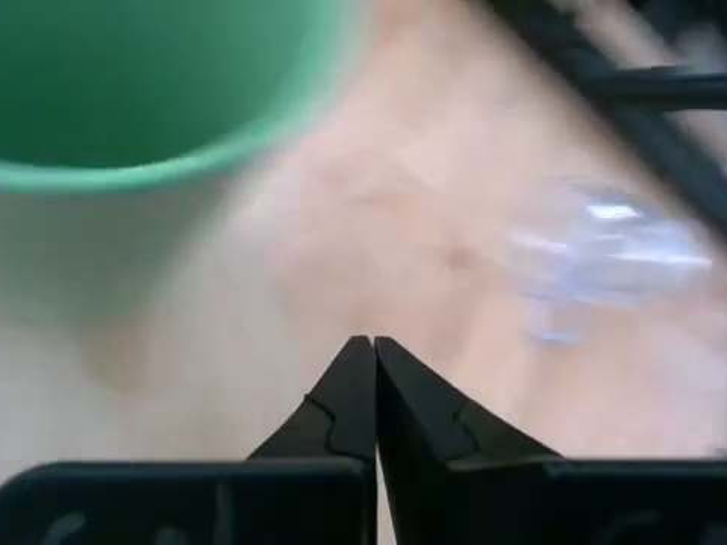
Is the camera closer to the point at column 461, row 439 than to the point at column 653, row 103?
Answer:
yes
For this photo, is the point at column 470, row 406 or the point at column 212, row 298 closer to the camera?
Answer:
point at column 470, row 406
Estimate the distance between the camera and the point at column 518, row 161. I need it in cm. Digits only.
Answer:
36.0
how far away is the point at column 541, row 135 from the camera in this shot
I need it in cm. Digits only.
Answer:
38.3
Give the depth of the point at column 679, row 364 relative to the camera. I need it in cm. Digits only.
Answer:
36.0
